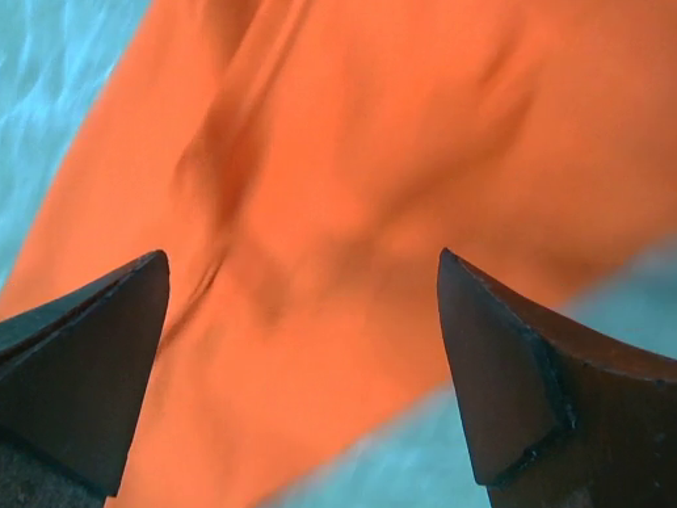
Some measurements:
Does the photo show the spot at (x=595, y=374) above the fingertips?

no

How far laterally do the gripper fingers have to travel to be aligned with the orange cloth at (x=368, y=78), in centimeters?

2.5 to the right

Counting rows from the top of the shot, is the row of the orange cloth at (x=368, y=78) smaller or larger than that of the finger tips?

smaller

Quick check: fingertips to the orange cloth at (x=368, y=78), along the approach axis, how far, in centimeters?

9.3

